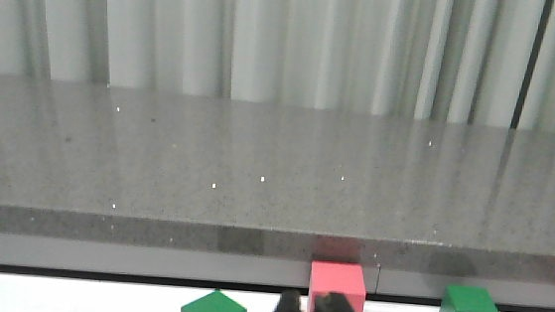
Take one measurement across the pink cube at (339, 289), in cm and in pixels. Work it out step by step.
Actual span ≈ 6.2 cm
Endpoints: (309, 287), (365, 291)
Apparent span = sqrt((365 - 309)^2 + (291 - 287)^2) = 56 px
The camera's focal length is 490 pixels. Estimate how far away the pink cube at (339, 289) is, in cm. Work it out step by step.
Distance from the camera = focal length * actual span / apparent span = 490 * 6.2 / 56 = 54.2 cm
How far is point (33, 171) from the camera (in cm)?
64.4
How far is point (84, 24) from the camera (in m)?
1.080
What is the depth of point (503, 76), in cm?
112.0
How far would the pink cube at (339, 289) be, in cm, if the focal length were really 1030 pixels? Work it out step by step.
Distance from the camera = focal length * actual span / apparent span = 1030 * 6.2 / 56 = 114.0 cm
